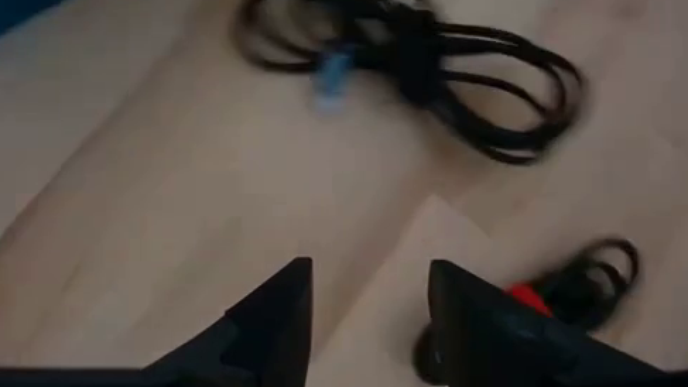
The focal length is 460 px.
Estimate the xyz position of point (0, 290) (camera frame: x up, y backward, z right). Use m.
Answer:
(-0.040, -0.184, -0.142)

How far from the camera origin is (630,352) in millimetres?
260

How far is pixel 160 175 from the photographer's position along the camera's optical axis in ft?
0.664

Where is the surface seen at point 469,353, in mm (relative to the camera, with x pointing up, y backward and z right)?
(-29, -81, 22)

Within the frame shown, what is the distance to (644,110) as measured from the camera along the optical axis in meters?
0.274

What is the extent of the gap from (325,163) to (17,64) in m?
0.139

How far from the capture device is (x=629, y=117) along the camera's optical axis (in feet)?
0.889

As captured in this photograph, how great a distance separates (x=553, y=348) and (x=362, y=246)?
0.161 m

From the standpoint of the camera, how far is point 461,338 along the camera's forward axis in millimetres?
85

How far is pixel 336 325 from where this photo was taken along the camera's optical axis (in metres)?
0.218

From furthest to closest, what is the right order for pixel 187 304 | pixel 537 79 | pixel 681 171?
pixel 681 171 > pixel 537 79 > pixel 187 304

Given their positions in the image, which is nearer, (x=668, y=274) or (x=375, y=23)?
(x=375, y=23)

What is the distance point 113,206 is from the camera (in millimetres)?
197

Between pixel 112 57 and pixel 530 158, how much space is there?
0.202m

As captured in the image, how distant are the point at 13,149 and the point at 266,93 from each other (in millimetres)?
110

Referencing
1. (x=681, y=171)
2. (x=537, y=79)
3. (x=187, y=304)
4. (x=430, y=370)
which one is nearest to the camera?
(x=187, y=304)

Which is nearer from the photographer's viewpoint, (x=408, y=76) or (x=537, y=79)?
(x=408, y=76)

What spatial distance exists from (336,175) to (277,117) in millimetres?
40

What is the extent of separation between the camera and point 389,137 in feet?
0.758

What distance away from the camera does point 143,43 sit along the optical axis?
20.4 cm

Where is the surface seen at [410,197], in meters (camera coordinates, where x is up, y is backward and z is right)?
(-0.002, -0.232, 0.033)

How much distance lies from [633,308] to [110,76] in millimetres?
301
